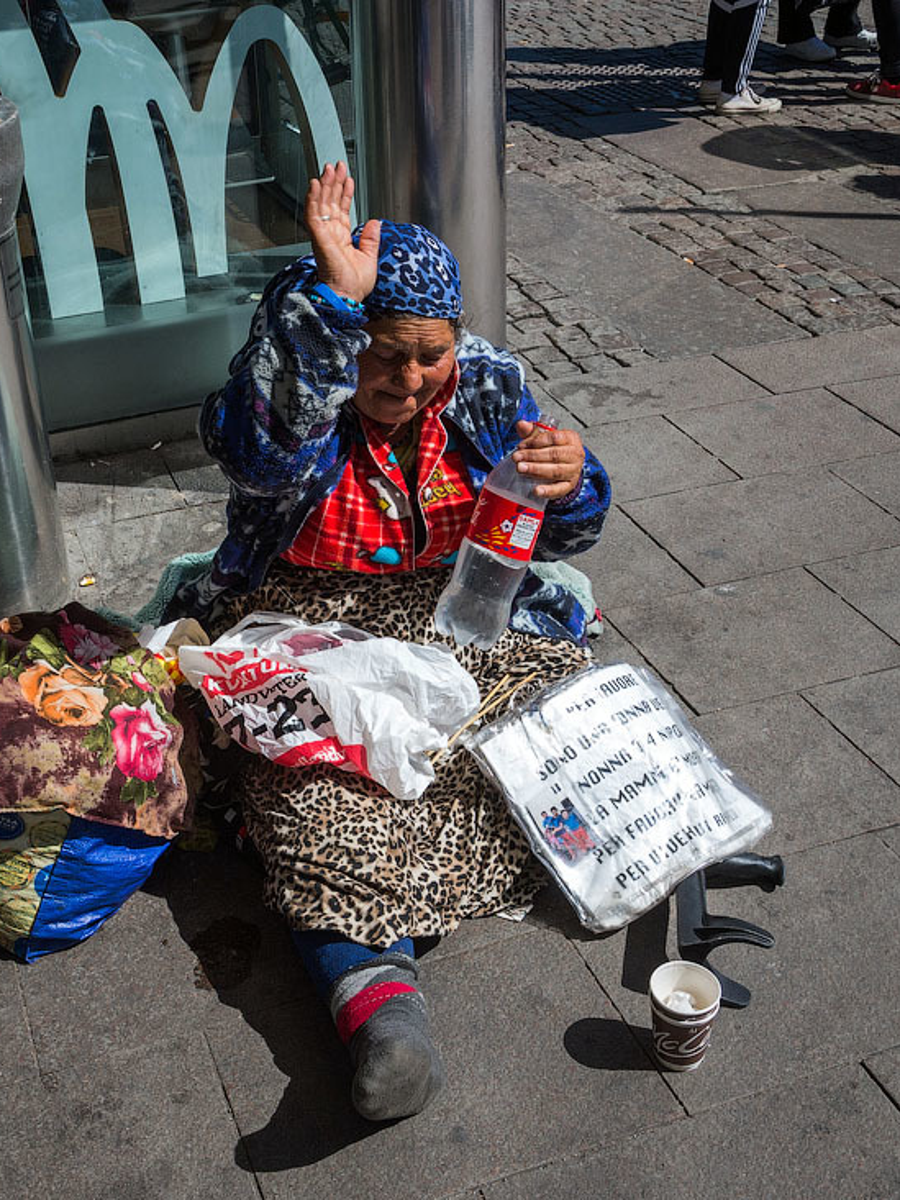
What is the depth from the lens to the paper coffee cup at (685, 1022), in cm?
273.0
